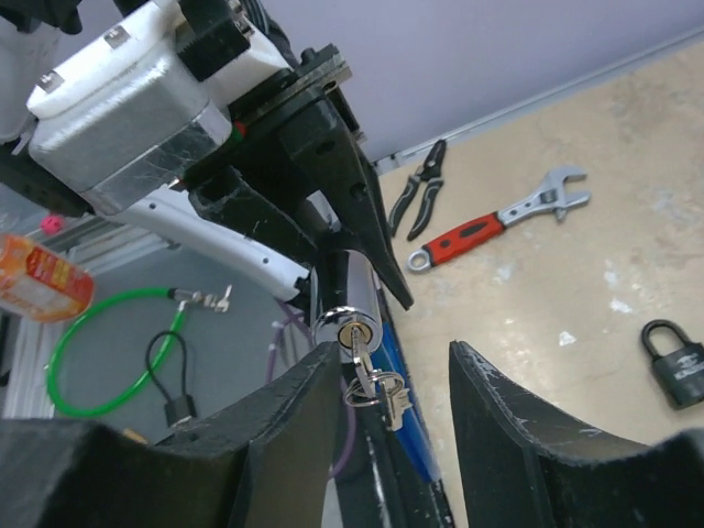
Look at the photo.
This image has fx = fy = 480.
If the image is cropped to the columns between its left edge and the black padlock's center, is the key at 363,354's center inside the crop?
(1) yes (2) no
1

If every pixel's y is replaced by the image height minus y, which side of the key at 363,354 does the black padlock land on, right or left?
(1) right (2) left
1

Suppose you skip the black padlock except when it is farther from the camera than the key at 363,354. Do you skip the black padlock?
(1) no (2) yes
1

